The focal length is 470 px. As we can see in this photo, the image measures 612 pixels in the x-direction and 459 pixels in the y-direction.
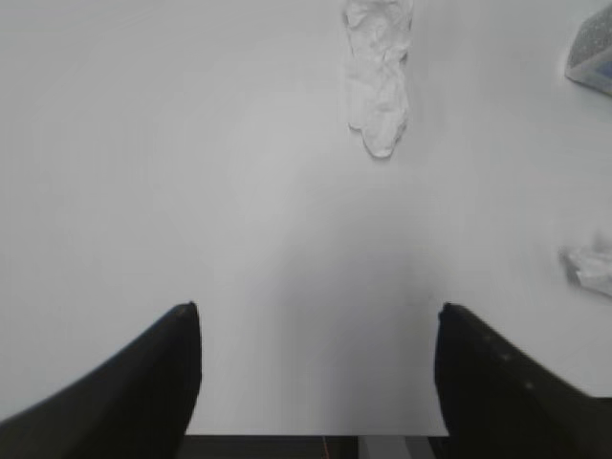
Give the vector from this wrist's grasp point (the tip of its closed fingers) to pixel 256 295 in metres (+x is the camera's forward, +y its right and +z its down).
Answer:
(0.187, -0.036, 0.019)

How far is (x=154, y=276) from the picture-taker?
31.1 cm

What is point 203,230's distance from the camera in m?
0.31

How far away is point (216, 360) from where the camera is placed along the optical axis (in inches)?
12.14

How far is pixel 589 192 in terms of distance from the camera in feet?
0.98

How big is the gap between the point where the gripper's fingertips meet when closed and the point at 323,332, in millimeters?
190

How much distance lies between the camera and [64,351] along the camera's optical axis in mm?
314

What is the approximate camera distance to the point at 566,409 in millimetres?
74

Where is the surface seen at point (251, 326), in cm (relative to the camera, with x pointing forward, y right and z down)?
(30.7, -3.7, 7.2)

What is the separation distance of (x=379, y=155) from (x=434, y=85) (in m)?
0.06

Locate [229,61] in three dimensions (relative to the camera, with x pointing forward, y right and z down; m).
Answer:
(0.308, -0.052, -0.101)

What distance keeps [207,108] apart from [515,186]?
0.20m

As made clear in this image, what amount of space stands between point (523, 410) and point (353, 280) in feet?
0.75

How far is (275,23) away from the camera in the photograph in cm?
30.6

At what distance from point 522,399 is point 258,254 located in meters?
0.24

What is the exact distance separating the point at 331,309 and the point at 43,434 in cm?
24.6

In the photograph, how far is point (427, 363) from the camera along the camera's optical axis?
0.991 ft

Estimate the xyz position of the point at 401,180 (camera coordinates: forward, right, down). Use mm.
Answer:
(302, 59, -23)

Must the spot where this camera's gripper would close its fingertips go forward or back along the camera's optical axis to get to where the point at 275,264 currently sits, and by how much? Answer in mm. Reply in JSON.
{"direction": "forward", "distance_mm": 186}

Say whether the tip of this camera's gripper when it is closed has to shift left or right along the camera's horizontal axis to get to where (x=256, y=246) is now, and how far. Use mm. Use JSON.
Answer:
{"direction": "left", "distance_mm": 36}

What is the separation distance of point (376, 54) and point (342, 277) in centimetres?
14.1

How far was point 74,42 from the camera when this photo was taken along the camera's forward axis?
0.31 metres
